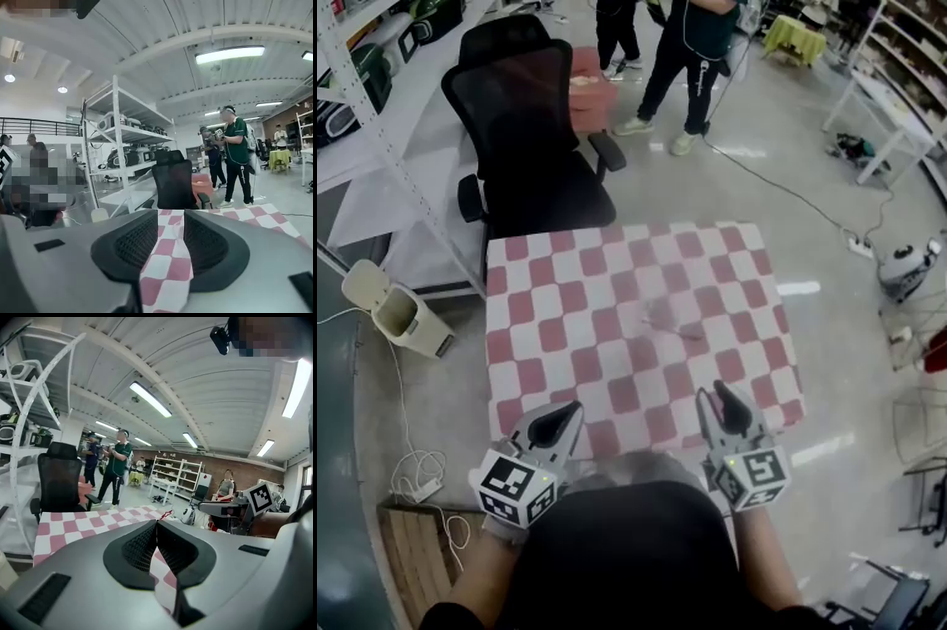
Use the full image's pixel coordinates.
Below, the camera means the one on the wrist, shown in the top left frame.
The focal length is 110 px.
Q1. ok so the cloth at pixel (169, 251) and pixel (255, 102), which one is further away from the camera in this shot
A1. pixel (255, 102)

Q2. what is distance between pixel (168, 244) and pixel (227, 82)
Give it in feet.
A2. 12.5

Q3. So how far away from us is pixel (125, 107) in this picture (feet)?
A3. 4.9

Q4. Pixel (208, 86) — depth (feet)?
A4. 9.0

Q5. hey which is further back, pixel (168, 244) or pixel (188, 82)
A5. pixel (188, 82)

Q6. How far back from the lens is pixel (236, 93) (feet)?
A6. 9.6

